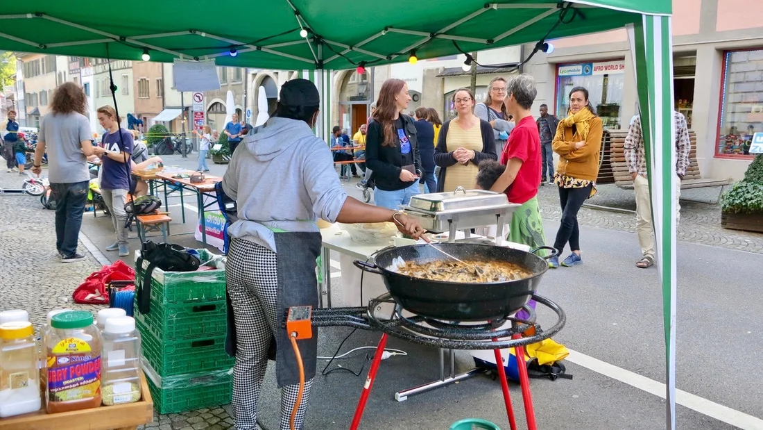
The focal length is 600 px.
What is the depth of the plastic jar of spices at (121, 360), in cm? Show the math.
Edge pixels: (121, 316), (122, 404)
True span ~ 31.3 cm
Span in the image = sqrt((122 - 121)**2 + (404 - 316)**2) = 88 px
Distance from the camera = focal length * true span / span in the image = 600 * 31.3 / 88 = 213.4 cm
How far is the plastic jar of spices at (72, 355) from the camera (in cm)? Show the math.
Edge pixels: (73, 310), (73, 410)
True span ~ 33.3 cm
Span in the image = 410 - 310 = 100 px
Distance from the camera = focal length * true span / span in the image = 600 * 33.3 / 100 = 199.8 cm
